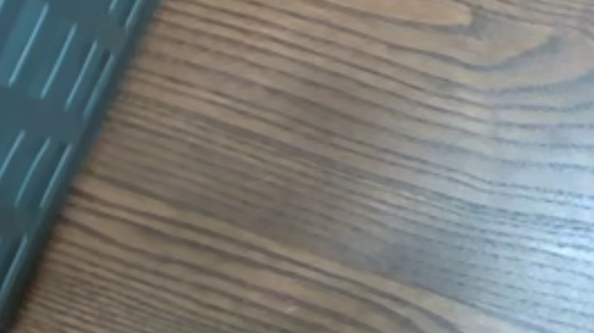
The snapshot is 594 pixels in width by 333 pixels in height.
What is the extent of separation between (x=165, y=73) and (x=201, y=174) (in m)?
0.048

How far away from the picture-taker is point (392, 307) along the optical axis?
0.303 meters

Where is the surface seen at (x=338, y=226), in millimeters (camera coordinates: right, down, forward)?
(18, 25, 309)

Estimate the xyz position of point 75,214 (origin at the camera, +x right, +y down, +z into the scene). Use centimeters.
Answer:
(-9.2, 2.0, 32.6)

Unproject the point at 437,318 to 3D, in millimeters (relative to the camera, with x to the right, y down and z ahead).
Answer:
(58, 62, 300)

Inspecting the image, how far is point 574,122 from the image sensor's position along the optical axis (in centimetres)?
30.0

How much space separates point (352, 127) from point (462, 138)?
4.7cm

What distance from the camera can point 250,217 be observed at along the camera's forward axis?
1.034 ft

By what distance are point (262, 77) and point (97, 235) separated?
0.314 feet

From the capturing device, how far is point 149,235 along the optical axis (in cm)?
32.0

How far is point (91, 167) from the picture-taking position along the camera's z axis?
32.6cm

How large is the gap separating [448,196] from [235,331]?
104 mm

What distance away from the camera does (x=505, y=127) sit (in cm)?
30.4

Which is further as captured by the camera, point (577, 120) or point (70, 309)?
point (70, 309)

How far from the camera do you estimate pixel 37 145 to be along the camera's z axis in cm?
25.4

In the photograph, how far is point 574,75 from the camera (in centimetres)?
30.2

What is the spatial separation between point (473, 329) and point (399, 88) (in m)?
0.105

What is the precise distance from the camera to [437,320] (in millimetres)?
299

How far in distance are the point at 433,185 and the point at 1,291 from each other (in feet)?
0.552
